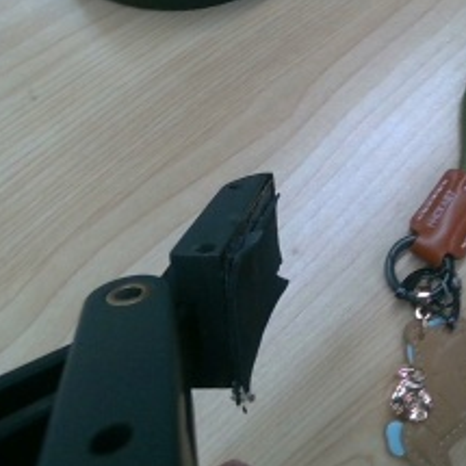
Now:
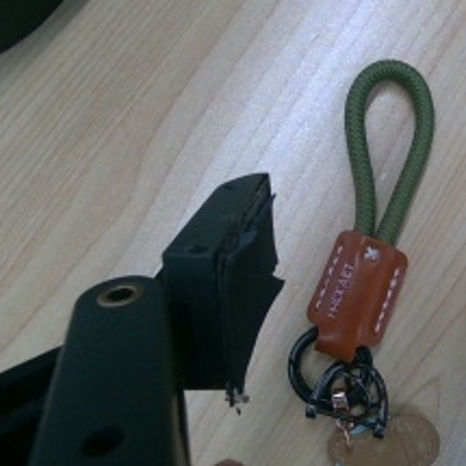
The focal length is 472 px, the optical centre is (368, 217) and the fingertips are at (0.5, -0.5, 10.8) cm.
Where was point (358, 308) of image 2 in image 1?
[453, 225]
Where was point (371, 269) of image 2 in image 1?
out of view
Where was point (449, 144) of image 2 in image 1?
out of view
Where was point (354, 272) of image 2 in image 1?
[455, 197]
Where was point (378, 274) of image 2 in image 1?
out of view
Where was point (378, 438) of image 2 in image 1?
[448, 332]
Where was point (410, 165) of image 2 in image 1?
out of view
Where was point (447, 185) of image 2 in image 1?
out of view
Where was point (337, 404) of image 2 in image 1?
[419, 299]
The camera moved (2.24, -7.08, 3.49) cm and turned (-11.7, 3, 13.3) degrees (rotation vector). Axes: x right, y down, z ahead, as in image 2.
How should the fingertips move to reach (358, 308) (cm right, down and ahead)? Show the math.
Match in image 1: (453, 225)
Lens distortion: small
Without the rotation = (453, 225) rotated by (11.7, -3, -13.3) degrees = (418, 111)
Shift in y = 111 - 308 = -197 px
Pixels from centre = 111 - 217 = -106 px
Depth = (focal length · move down - pixels from centre · move ahead) / shift = (472 · (-7.08) - (-106) · 3.49) / (-197) = (-3341.76 - (-369.94)) / (-197) = -2971.82 / (-197) = 15.1 cm
Right of the camera = (x - centre x) · depth / focal length = (358 - 368) · 15.1 / 472 = -0.3 cm
Down from the camera = (y - centre y) · depth / focal length = (308 - 217) · 15.1 / 472 = 2.9 cm
Offset = (right, down, depth) - fingertips = (-0.3, 2.9, 15.1) - (0.5, -0.5, 10.8) = (-0.8, 3.4, 4.3) cm
If I closed now, would that point be between the fingertips? no
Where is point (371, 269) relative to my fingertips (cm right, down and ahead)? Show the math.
Match in image 1: out of view, so can't triangulate
Estimated depth ≈ 15.3 cm
Right of the camera = (x - centre x) · depth / focal length = (371 - 368) · 15.3 / 472 = 0.1 cm
Down from the camera = (y - centre y) · depth / focal length = (269 - 217) · 15.3 / 472 = 1.7 cm
Offset = (right, down, depth) - fingertips = (0.1, 1.7, 15.3) - (0.5, -0.5, 10.8) = (-0.4, 2.2, 4.5) cm
If I closed now, would that point be between the fingertips? no
